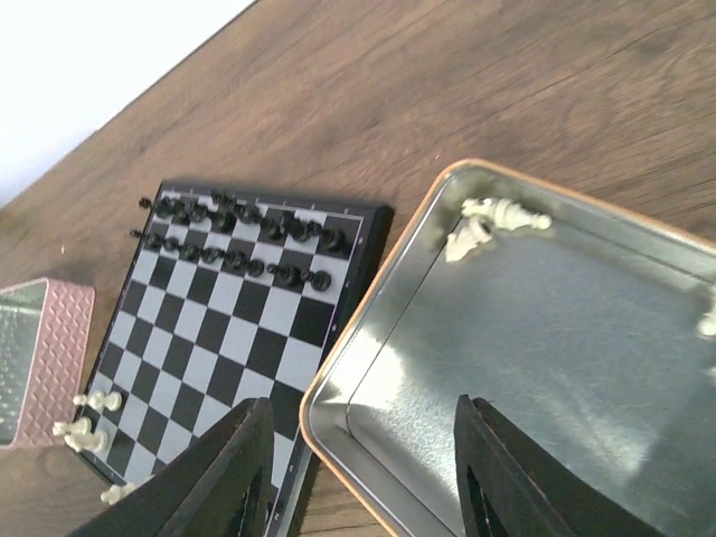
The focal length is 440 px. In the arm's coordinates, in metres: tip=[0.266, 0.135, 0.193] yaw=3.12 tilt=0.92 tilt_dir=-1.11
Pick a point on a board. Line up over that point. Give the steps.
Board: at (205, 336)
Going straight down, the gripper lands at: (530, 425)
Error right in the image ≈ -0.245 m
Error up in the image ≈ 0.070 m
Image right, in the arm's axes = (cos(yaw), sin(yaw)) = (cos(3.12), sin(3.12)) = (-1.000, 0.022)
Image up, in the arm's axes = (-sin(yaw), cos(yaw)) = (-0.022, -1.000)
Move = error right × image right + error up × image up = -0.245 × (-1.000, 0.022) + 0.070 × (-0.022, -1.000) = (0.243, -0.075) m
Target = tip + move = (0.266, 0.135) + (0.243, -0.075) = (0.509, 0.060) m
Distance to move = √(0.243² + (-0.075)²) = 0.254 m
Lined up to begin with (within 0.02 m)? 0.254 ≥ 0.02, so no
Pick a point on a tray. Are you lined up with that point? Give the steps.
Tray: at (565, 323)
Going straight down, the gripper lands at: (530, 425)
Error right in the image ≈ 0.025 m
Error up in the image ≈ 0.053 m
Image right, in the arm's axes = (cos(yaw), sin(yaw)) = (cos(3.12), sin(3.12)) = (-1.000, 0.022)
Image up, in the arm's axes = (-sin(yaw), cos(yaw)) = (-0.022, -1.000)
Move = error right × image right + error up × image up = 0.025 × (-1.000, 0.022) + 0.053 × (-0.022, -1.000) = (-0.026, -0.052) m
Target = tip + move = (0.266, 0.135) + (-0.026, -0.052) = (0.240, 0.083) m
Distance to move = √((-0.026)² + (-0.052)²) = 0.058 m
Lined up (within 0.02 m)? 0.058 ≥ 0.02, so no
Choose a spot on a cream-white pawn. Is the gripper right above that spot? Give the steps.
Cream-white pawn: at (97, 402)
Going straight down, the gripper lands at: (530, 425)
Error right in the image ≈ -0.378 m
Error up in the image ≈ 0.019 m
Image right, in the arm's axes = (cos(yaw), sin(yaw)) = (cos(3.12), sin(3.12)) = (-1.000, 0.022)
Image up, in the arm's axes = (-sin(yaw), cos(yaw)) = (-0.022, -1.000)
Move = error right × image right + error up × image up = -0.378 × (-1.000, 0.022) + 0.019 × (-0.022, -1.000) = (0.378, -0.027) m
Target = tip + move = (0.266, 0.135) + (0.378, -0.027) = (0.644, 0.108) m
Distance to move = √(0.378² + (-0.027)²) = 0.379 m
Lined up (within 0.02 m)? 0.379 ≥ 0.02, so no
